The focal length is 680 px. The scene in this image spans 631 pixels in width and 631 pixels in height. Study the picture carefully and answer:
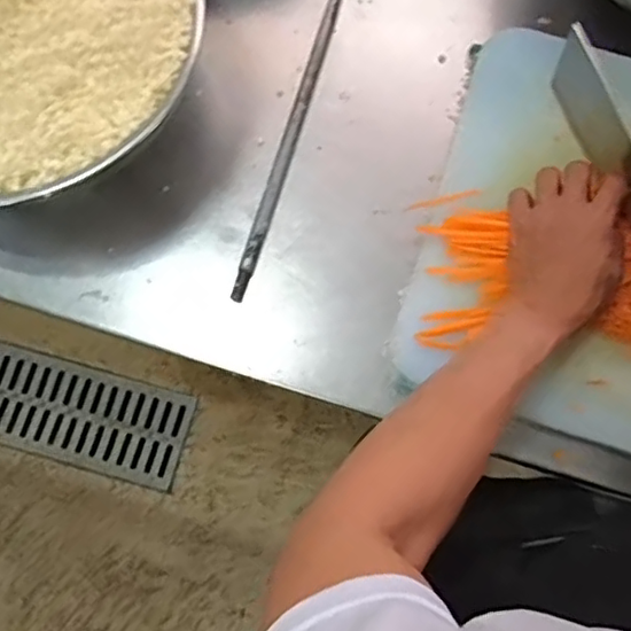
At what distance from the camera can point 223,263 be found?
61.2cm

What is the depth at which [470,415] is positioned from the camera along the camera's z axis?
435mm

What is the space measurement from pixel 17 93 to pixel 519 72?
41.5cm

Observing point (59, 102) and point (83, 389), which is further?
point (83, 389)

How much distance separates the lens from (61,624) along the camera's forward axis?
142.0 cm

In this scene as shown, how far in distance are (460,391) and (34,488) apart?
49.75 inches

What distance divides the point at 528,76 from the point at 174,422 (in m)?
1.090

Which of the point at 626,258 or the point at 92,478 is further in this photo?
the point at 92,478

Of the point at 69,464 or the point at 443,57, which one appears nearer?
the point at 443,57

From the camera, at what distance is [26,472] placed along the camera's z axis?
1479 mm

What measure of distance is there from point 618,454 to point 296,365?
0.917ft

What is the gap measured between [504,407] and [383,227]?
22.0cm

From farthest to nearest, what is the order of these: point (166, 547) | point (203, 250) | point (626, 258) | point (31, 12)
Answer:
point (166, 547) → point (203, 250) → point (626, 258) → point (31, 12)

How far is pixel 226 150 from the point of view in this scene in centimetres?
65.4

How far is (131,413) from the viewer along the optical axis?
1.500 m

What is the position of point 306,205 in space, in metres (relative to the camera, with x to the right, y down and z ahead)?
(-0.006, -0.100, 0.619)

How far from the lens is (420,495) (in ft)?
1.273

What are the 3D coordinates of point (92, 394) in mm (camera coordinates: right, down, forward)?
(-474, 167, 1505)

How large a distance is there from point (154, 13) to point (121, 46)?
3.8 centimetres

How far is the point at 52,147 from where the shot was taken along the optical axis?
507mm

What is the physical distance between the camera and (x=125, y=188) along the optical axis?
69.8 centimetres

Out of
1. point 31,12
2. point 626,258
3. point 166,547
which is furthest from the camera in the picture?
point 166,547

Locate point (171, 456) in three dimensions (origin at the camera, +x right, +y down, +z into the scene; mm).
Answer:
(-298, 294, 1465)
